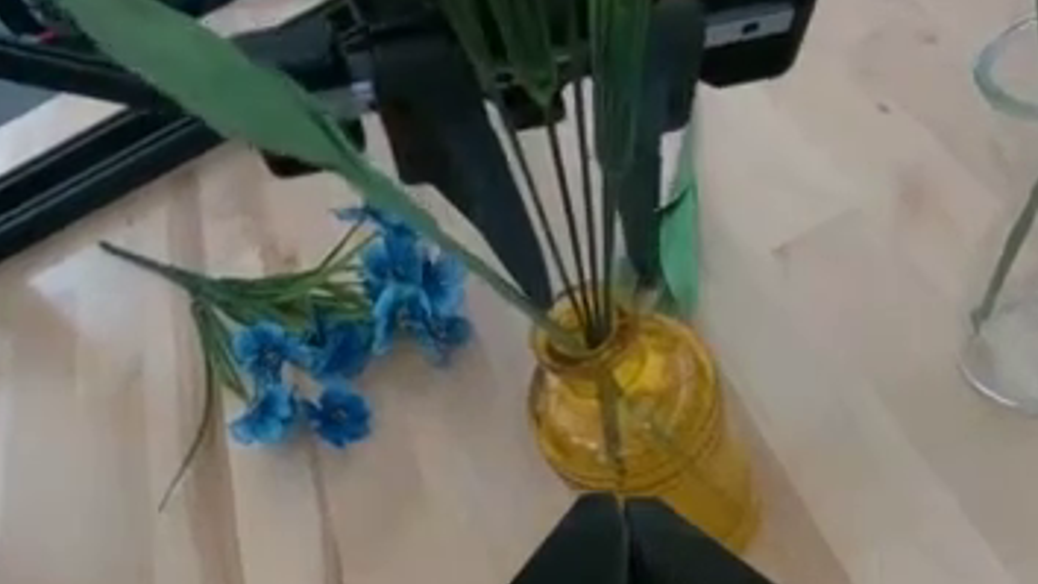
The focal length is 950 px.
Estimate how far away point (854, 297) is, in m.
0.41
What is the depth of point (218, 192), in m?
0.62
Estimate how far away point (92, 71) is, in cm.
59.4
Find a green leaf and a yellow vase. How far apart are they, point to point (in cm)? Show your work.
Green leaf: at (681, 256), depth ≈ 44.4 cm
Yellow vase: at (646, 371), depth ≈ 29.4 cm
Difference across the image ≈ 6.3 cm
Depth difference = 44.4 - 29.4 = 15.0 cm
Straight-line distance = √(difference across the image² + depth difference²) = √(6.3² + 15.0²) = 16.3 cm
